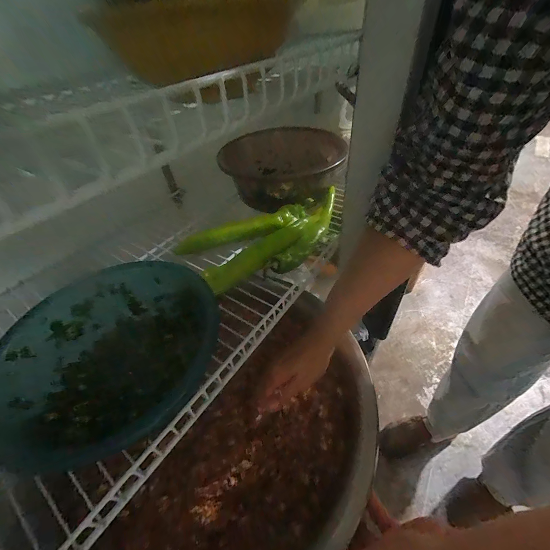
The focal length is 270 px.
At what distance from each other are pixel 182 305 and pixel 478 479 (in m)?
0.95

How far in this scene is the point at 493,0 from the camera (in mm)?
173

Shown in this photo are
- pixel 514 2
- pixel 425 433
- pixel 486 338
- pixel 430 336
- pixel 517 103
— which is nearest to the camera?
pixel 514 2

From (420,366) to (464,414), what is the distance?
307 mm

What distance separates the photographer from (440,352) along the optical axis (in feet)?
3.41

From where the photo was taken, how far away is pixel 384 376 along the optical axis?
0.99m

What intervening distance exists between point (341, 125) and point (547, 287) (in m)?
0.50

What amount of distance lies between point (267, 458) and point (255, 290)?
22.7cm

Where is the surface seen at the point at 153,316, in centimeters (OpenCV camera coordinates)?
(-16.8, 5.8, 37.4)

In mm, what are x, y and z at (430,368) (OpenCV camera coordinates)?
(575, 345, 1000)

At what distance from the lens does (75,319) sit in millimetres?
337

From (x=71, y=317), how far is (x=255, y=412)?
0.900ft

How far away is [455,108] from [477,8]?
5.7 centimetres

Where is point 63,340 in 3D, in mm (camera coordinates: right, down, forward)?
(-253, 79, 324)

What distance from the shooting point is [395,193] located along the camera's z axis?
0.911ft

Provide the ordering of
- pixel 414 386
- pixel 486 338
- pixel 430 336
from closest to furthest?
pixel 486 338, pixel 414 386, pixel 430 336

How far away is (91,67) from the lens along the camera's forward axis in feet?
1.06

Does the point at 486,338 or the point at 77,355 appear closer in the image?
the point at 77,355

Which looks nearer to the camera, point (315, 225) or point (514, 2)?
point (514, 2)

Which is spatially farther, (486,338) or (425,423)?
(425,423)

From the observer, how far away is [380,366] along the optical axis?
102.0 cm

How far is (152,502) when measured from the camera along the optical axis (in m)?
0.31

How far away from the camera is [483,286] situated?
1.23 metres
